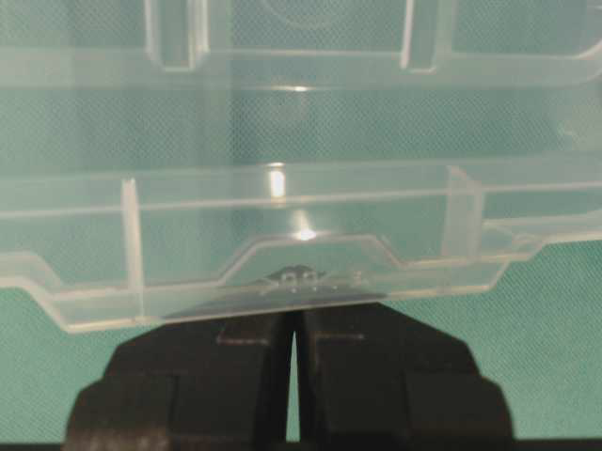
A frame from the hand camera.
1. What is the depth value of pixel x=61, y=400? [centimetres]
21.4
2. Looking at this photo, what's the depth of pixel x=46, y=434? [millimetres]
217
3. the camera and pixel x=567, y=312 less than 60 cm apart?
yes
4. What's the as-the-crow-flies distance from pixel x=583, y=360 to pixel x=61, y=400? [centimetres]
20.8
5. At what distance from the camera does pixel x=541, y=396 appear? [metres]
0.259
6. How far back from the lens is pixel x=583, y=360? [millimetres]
258
